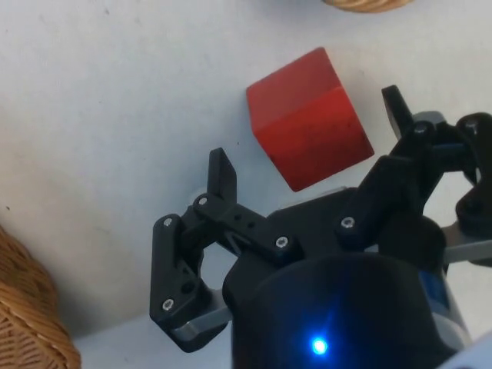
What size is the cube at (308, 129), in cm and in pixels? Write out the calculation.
True size ≈ 6.6 cm
Edge pixels: (278, 70), (331, 175)
Size in the image = √((331 − 278)² + (175 − 70)²) = 118 px
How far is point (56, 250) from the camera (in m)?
0.343
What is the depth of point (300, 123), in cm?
23.3
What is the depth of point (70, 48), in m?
0.251
